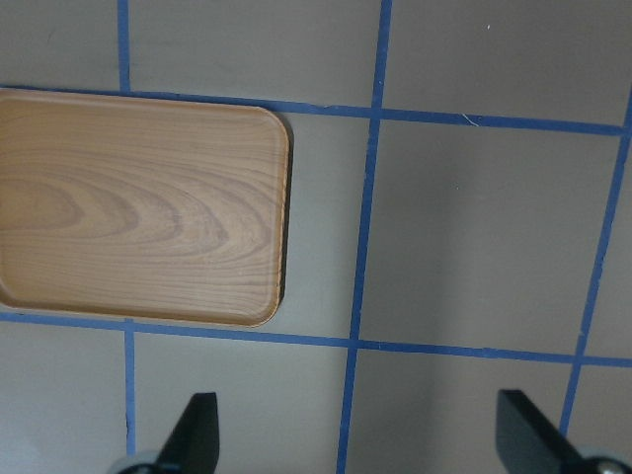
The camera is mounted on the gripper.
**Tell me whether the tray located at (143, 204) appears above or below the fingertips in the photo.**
above

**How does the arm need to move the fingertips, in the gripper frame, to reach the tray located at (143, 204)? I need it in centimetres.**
left by 19.3 cm / up by 5.7 cm / forward by 31.3 cm

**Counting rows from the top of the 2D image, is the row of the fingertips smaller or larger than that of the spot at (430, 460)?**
smaller

